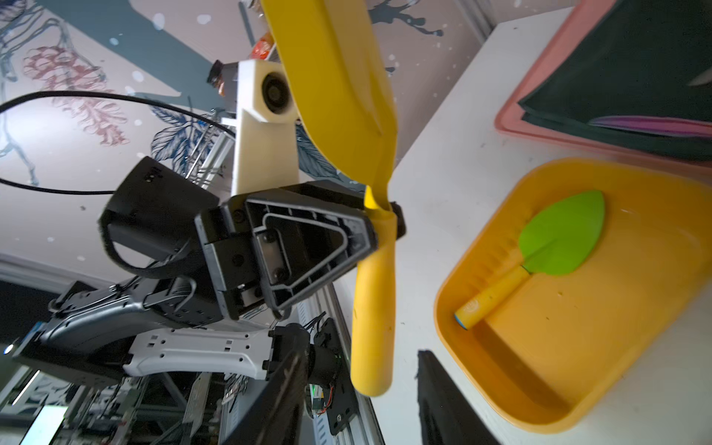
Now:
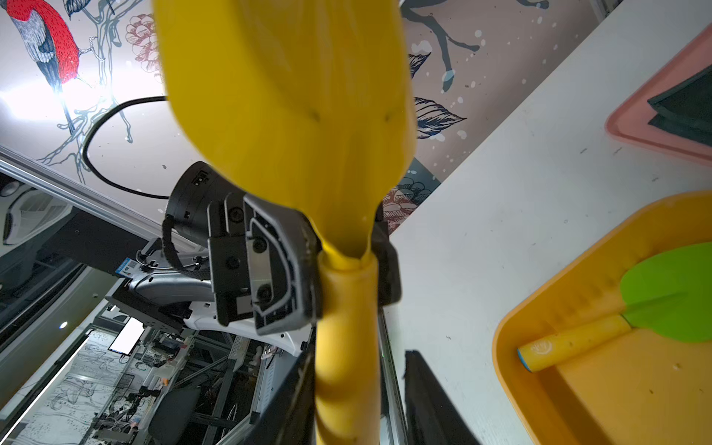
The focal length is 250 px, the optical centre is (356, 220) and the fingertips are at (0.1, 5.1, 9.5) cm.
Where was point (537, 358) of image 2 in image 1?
[469, 316]
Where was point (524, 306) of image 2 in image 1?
[453, 275]
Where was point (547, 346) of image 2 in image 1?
[475, 304]
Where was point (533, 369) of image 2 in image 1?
[468, 326]
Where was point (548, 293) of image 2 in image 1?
[468, 259]
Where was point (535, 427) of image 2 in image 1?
[475, 374]
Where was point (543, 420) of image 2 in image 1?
[479, 364]
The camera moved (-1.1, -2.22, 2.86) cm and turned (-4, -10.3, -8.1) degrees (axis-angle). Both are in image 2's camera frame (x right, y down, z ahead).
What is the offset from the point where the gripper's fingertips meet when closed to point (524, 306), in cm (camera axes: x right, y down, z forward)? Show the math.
Match in image 1: (453, 275)
Lens distortion: small
With the camera's turn undone = (453, 275) rotated by (4, 10.3, 8.1) degrees = (499, 278)
Disparity in y = 278 − 306 = -28 px
Pixels from centre = 278 − 220 = 58 px
Depth = (focal length × move down − pixels from centre × move ahead) / disparity = (250 × (-2.22) − 58 × 2.86) / (-28) = (-555 − 165.88) / (-28) = -720.88 / (-28) = 25.7 cm
Right of the camera ≈ 17.3 cm
Down from the camera ≈ 8.3 cm
Offset = (right, down, depth) − fingertips = (17.3, 8.3, 25.7) − (0.1, 5.1, 9.5) = (17.2, 3.2, 16.2) cm
Between the fingers? no
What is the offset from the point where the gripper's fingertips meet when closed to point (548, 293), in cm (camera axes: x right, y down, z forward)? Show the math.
Match in image 1: (468, 259)
Lens distortion: small
With the camera's turn undone = (468, 259) rotated by (4, 10.3, 8.1) degrees = (519, 264)
Disparity in x = 519 − 548 = -29 px
Pixels from centre = 519 − 356 = 163 px
Depth = (focal length × move right − pixels from centre × move ahead) / disparity = (250 × (-1.1) − 163 × 2.86) / (-29) = (-275 − 466.18) / (-29) = -741.18 / (-29) = 25.6 cm
Right of the camera ≈ 19.7 cm
Down from the camera ≈ 7.0 cm
Offset = (right, down, depth) − fingertips = (19.7, 7.0, 25.6) − (0.1, 5.1, 9.5) = (19.6, 1.9, 16.1) cm
Between the fingers? no
